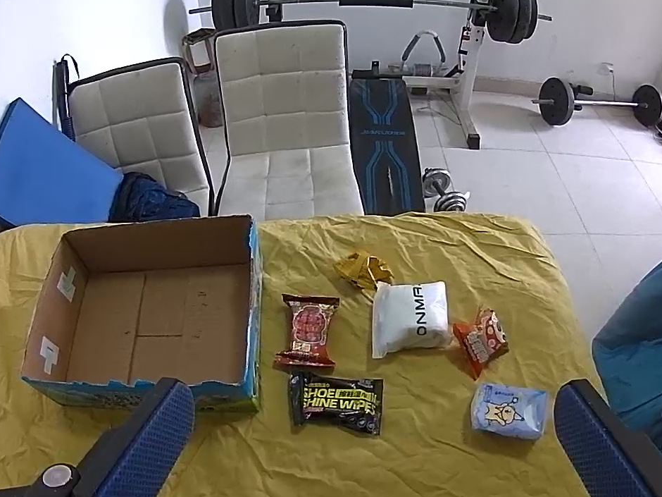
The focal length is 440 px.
Operator: If you cut out the dark packet at (347,403) and the blue cartoon tissue pack and pasted them in a row reversing their left-to-right order, which would be leftmost, the blue cartoon tissue pack or the dark packet at (347,403)?
Robot: the blue cartoon tissue pack
Operator: Would shifting the blue cartoon tissue pack to the right, in the camera's view, reduce its clearance from the dark packet at (347,403)?
Robot: no
